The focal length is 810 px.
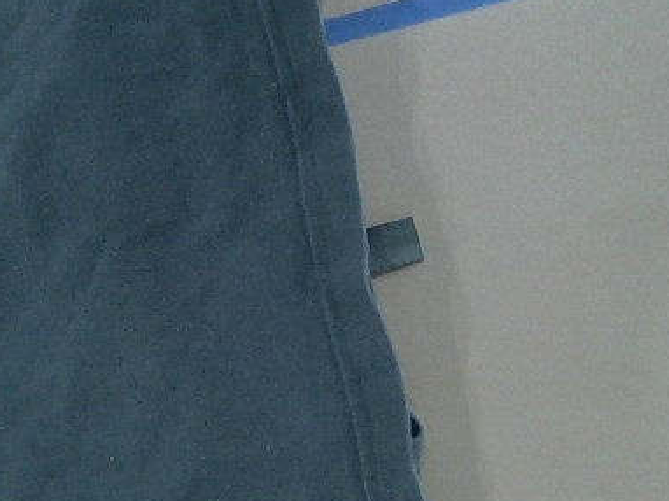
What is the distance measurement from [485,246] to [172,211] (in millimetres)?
119

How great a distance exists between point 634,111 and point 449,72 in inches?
2.47

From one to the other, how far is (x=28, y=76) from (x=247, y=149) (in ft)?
0.333

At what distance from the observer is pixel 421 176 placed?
0.301m

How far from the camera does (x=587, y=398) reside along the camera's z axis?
0.288 meters

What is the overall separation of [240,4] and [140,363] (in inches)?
5.65

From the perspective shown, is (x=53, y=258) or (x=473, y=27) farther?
(x=53, y=258)

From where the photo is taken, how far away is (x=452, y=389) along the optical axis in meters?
0.298

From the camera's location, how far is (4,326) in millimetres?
332

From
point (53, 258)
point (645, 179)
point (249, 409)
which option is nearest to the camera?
point (645, 179)

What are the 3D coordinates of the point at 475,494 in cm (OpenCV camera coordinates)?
(5.1, 8.9, 29.5)

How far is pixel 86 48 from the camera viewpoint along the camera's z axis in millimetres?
323

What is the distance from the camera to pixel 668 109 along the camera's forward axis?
284 millimetres

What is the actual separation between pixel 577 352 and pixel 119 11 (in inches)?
8.46

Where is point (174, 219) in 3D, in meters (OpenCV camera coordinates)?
(-0.063, -0.012, 0.315)

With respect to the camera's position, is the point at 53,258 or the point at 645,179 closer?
the point at 645,179

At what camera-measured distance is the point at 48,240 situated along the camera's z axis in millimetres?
328

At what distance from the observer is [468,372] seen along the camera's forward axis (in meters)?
0.297

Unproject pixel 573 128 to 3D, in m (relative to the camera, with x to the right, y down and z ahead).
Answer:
(0.080, -0.041, 0.289)

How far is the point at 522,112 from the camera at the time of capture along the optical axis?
293 mm

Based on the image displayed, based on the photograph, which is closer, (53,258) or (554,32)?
(554,32)

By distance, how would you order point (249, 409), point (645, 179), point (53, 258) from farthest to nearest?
point (53, 258) → point (249, 409) → point (645, 179)

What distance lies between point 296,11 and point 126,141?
0.272 ft
